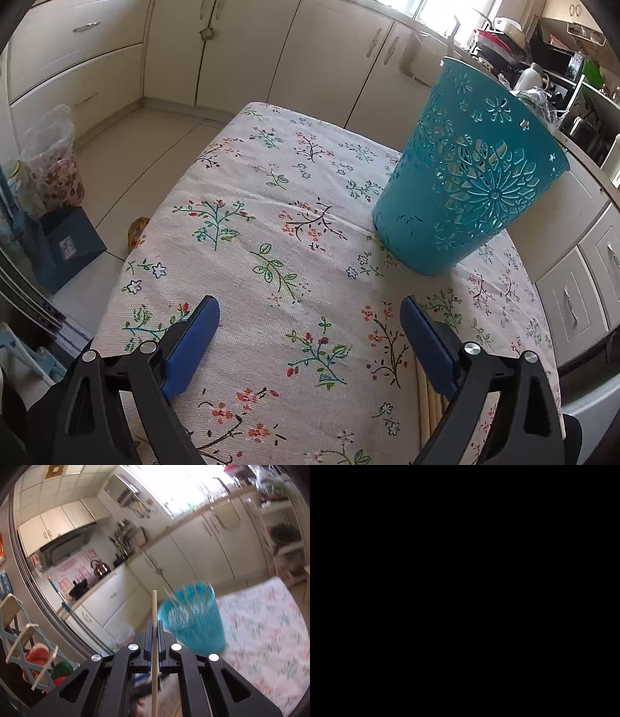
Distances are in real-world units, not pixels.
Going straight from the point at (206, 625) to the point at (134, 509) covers 1867 mm.
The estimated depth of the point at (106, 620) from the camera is 1185 mm.
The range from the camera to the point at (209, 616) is 205 mm.
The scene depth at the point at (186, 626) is 198 mm.
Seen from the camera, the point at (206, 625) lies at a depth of 207 mm.
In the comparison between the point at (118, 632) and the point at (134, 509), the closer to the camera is the point at (118, 632).
